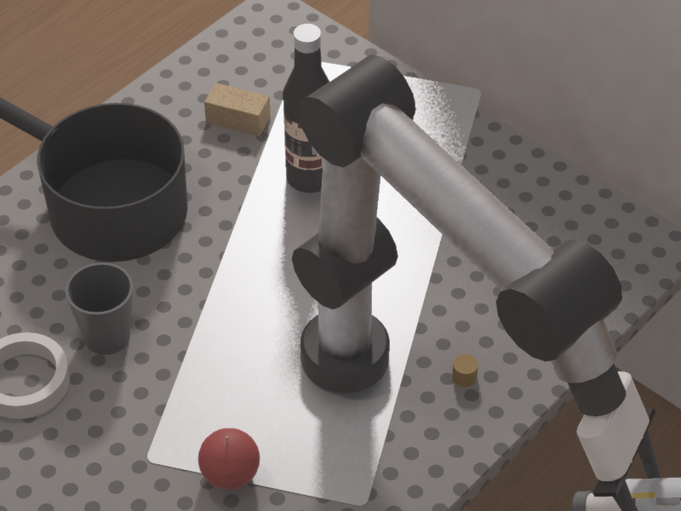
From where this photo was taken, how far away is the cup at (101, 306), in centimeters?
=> I'd estimate 197 centimeters.
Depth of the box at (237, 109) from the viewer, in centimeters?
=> Roughly 216 centimeters.
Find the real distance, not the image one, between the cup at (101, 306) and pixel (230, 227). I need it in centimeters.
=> That's roughly 20 centimeters.
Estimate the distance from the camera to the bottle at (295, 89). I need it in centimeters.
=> 200 centimeters or so.
